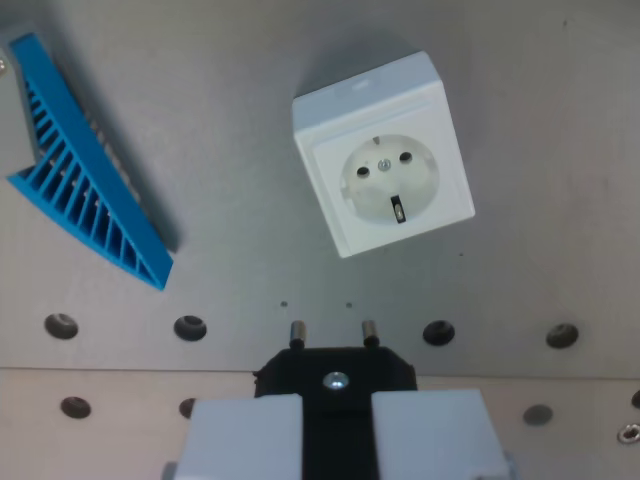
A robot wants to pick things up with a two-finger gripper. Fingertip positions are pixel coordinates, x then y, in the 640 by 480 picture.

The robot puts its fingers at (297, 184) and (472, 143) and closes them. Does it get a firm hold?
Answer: Yes

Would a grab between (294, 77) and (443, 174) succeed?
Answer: No

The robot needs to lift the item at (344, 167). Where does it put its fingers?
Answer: [[292, 182], [471, 121]]

